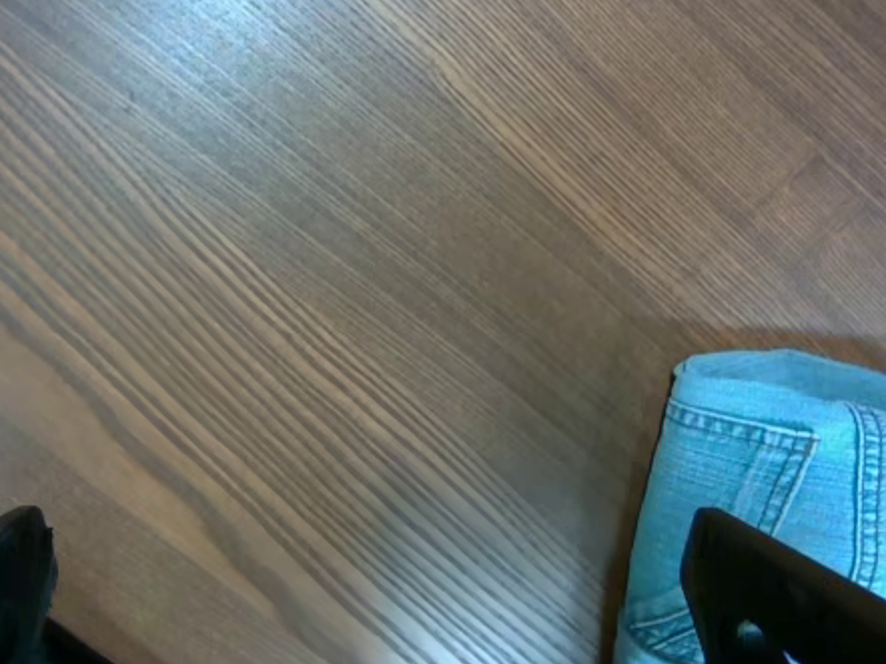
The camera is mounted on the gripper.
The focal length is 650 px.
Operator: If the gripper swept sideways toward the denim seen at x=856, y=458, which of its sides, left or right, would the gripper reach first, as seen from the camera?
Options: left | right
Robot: left
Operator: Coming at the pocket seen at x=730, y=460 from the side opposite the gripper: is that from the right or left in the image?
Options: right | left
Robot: right
